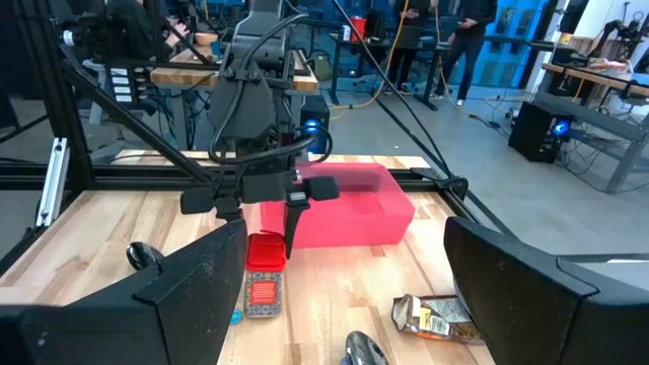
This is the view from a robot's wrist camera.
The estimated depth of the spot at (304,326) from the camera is 0.41 metres.
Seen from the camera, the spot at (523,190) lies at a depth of 2.58 metres.
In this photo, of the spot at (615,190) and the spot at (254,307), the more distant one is the spot at (615,190).
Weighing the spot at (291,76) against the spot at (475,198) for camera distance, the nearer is the spot at (291,76).
